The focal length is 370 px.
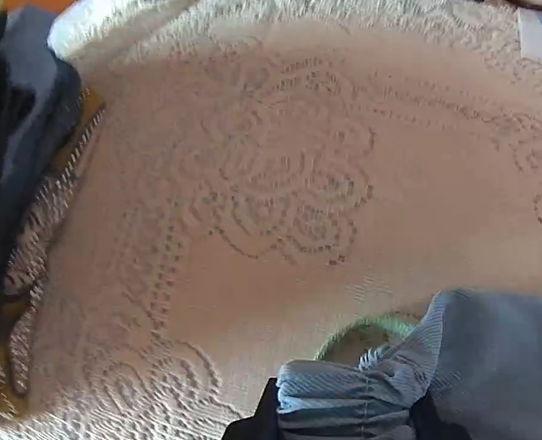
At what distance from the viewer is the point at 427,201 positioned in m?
0.156

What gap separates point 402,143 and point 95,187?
0.162 meters

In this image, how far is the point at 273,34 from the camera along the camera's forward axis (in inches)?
8.64

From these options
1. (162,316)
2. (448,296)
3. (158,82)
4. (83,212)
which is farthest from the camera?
(158,82)

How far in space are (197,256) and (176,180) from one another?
0.143ft

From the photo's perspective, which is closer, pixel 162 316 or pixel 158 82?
pixel 162 316

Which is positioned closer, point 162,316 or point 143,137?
point 162,316

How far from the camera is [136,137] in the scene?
0.658 feet

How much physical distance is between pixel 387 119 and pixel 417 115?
0.017 metres

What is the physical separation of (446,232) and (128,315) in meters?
0.147

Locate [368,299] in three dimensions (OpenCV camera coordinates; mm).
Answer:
(39, 32, 143)

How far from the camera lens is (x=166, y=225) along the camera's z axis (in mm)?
173

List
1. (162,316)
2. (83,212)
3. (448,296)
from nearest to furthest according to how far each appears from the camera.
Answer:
1. (448,296)
2. (162,316)
3. (83,212)

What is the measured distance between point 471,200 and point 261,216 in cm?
9.6

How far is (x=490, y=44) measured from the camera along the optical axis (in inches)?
7.71

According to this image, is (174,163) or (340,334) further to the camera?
(174,163)

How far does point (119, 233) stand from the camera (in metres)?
0.177

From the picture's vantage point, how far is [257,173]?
0.577 ft

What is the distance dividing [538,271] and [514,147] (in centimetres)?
6.9

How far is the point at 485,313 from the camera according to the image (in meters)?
0.123

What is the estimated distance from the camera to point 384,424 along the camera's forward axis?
0.094m

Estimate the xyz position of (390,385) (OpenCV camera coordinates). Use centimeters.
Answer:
(3.5, 4.9, 9.9)

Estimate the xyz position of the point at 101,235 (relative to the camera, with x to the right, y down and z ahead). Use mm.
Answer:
(-88, 4, 179)
